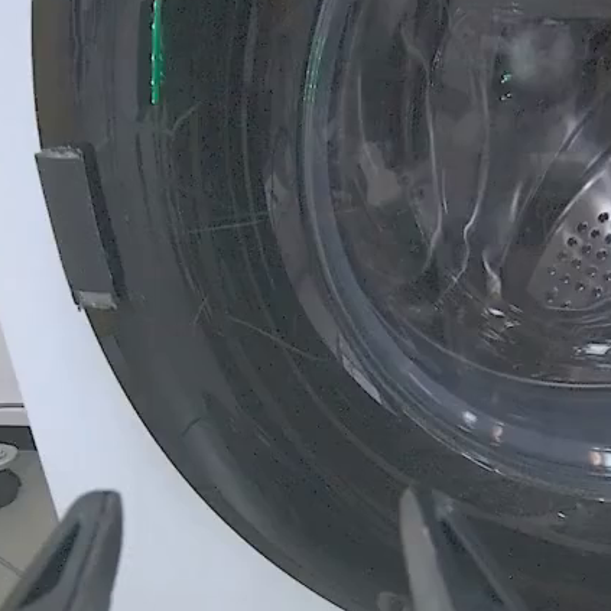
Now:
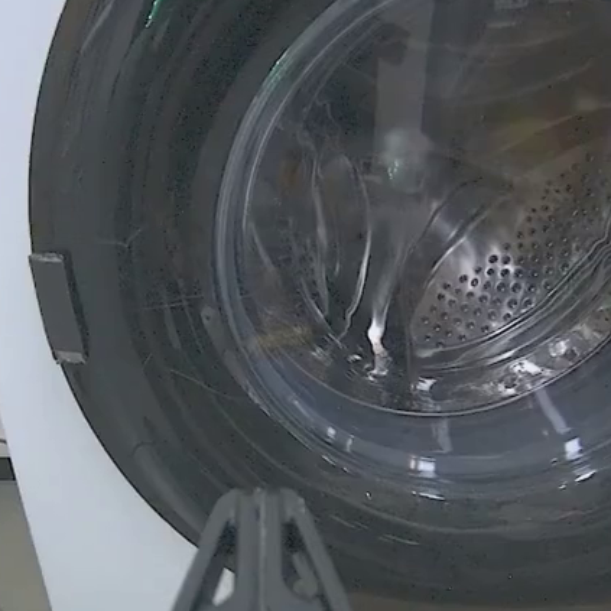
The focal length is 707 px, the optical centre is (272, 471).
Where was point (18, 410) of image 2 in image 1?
[34, 370]
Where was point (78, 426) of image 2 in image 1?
[114, 396]
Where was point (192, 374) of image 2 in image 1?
[264, 326]
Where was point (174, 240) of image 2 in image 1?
[240, 130]
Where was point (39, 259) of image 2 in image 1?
[50, 155]
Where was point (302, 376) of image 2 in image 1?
[409, 333]
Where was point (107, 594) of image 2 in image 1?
[154, 606]
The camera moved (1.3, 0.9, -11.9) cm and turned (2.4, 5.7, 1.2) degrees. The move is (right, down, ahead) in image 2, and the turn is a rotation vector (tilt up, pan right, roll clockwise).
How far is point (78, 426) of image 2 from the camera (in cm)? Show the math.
In image 1: (114, 396)
Lens distortion: small
Without the rotation = (114, 396) rotated by (-2.4, -5.7, -1.2) degrees = (38, 428)
Disparity in x = 38 - 78 = -40 px
Pixels from centre = 38 - 272 = -234 px
Depth = (focal length * move right - pixels from centre * move ahead) / disparity = (707 * 1.3 - (-234) * (-11.9)) / (-40) = (919.1 - 2784.6) / (-40) = -1865.5 / (-40) = 46.6 cm
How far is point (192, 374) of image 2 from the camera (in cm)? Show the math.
In image 1: (264, 326)
Lens distortion: small
Without the rotation = (264, 326) rotated by (-2.4, -5.7, -1.2) degrees = (191, 357)
Disparity in y = 357 - 374 = -17 px
Pixels from centre = 357 - 471 = -114 px
Depth = (focal length * move down - pixels from centre * move ahead) / disparity = (707 * 0.9 - (-114) * (-11.9)) / (-17) = (636.3 - 1356.6) / (-17) = -720.3 / (-17) = 42.4 cm
